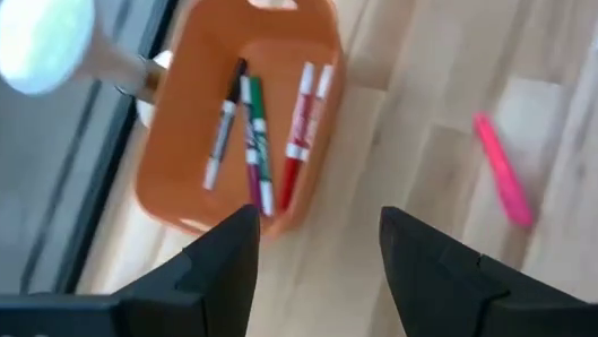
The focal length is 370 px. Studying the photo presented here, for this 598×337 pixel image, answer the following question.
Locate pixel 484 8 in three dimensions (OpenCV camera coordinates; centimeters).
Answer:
(15.2, -13.1, 29.8)

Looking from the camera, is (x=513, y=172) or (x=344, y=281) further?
(x=344, y=281)

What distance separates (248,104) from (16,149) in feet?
6.908

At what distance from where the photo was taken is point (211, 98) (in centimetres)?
35.9

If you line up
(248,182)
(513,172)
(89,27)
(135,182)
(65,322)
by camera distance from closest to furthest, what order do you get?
(65,322) → (89,27) → (513,172) → (135,182) → (248,182)

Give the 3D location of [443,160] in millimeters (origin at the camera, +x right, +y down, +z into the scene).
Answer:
(114, -7, 291)

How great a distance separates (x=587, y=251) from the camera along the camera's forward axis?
24.6 centimetres

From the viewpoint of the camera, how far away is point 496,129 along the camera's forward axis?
0.280 metres

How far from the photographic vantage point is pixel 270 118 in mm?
351

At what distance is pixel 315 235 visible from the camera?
0.320 metres

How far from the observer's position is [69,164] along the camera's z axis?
1705 millimetres

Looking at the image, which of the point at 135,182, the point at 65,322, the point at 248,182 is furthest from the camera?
the point at 248,182

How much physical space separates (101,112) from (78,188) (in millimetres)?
364

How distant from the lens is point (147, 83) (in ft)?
1.088

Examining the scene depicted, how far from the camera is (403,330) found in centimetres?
28.1

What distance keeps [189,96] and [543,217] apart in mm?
301

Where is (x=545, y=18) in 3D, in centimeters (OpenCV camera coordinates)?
(18.9, -11.5, 27.9)

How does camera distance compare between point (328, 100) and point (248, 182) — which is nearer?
point (328, 100)

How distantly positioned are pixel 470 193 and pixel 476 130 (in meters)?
0.049

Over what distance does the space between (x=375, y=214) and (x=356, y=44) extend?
0.155 m

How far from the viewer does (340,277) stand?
12.03 inches

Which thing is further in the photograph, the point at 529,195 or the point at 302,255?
the point at 302,255

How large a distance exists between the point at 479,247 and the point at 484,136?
0.083m
